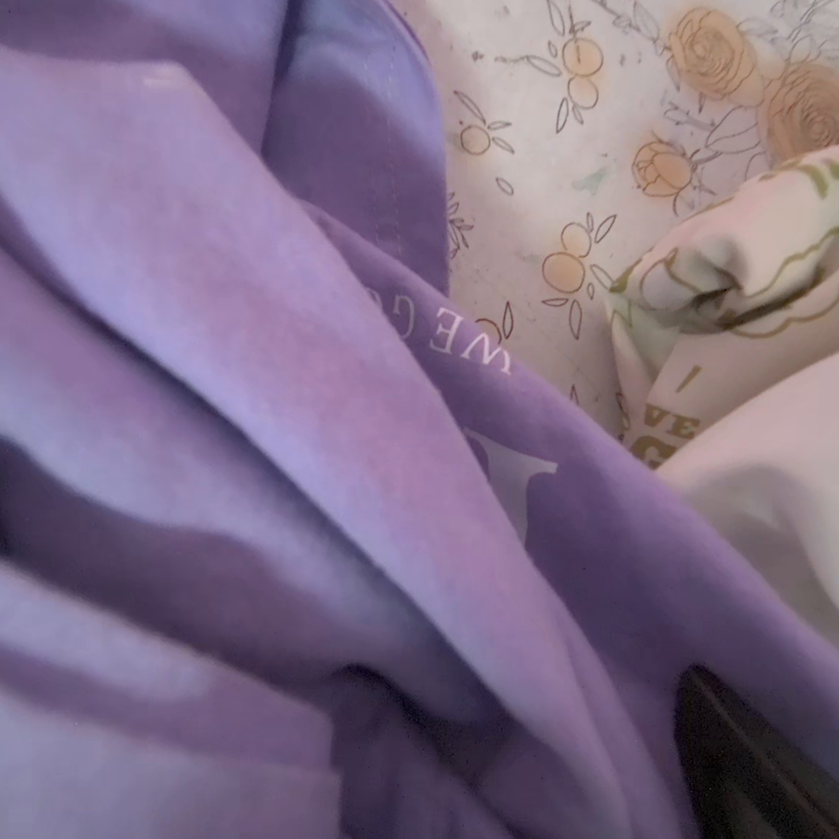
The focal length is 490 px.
Lateral offset direction of the white printed garment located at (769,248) relative to the TCP: left or right?
(A) right
(B) left
-> (A) right
How deep is the white printed garment relative to the fingertips, in the gripper's pointing direction?
(A) 14 cm
(B) 6 cm
(C) 9 cm
(D) 4 cm
-> (D) 4 cm
What vertical correction in the tool frame aligns the tool tip with the white printed garment?
(A) up by 7 cm
(B) down by 7 cm
-> (A) up by 7 cm
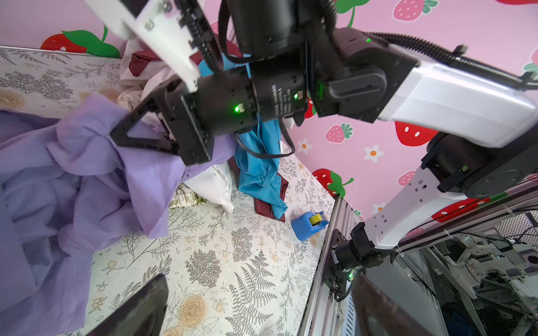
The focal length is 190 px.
Lateral offset direction of the cloth located at (87,174) relative to the TCP: left or right?
(A) left
(B) right
-> (A) left
How deep is the cloth located at (87,174) relative to the fingertips, in the gripper's pointing direction?
(A) 17 cm
(B) 10 cm
-> (B) 10 cm
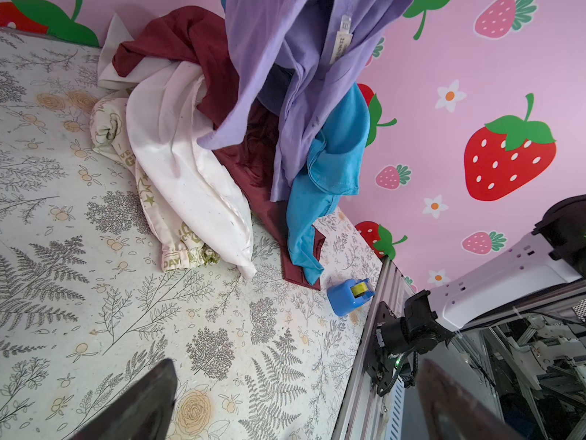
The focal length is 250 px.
Lateral offset direction of the sewn label located at (341,41) relative to the TCP: left or right?
(A) right
(B) left
-> (A) right
How deep is the white garment located at (185,171) relative to the fingertips, in the gripper's pointing direction?
(A) 16 cm
(B) 38 cm
(C) 59 cm
(D) 25 cm
-> (D) 25 cm
